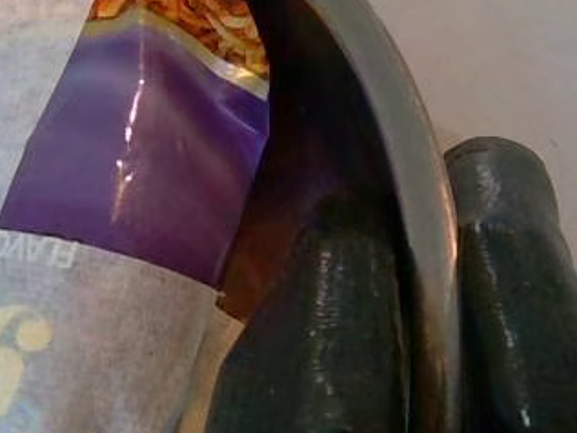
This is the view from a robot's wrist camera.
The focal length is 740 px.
the depth at the point at (139, 293)? Roughly is fine. Answer: Around 94 millimeters.
the depth at the point at (332, 328)? Roughly is fine. Answer: Around 65 millimeters.
the depth at the point at (521, 231)? Roughly is fine. Answer: Around 70 millimeters.
the depth at the point at (202, 299)? Roughly is fine. Answer: Around 97 millimeters.
the depth at the point at (141, 266)? Roughly is fine. Answer: Around 96 millimeters.
the depth at the point at (465, 33)? Roughly is fine. Answer: Around 127 millimeters.
The point at (124, 66) is how far from the camera? Roughly is fine. Answer: Roughly 103 millimeters from the viewpoint.
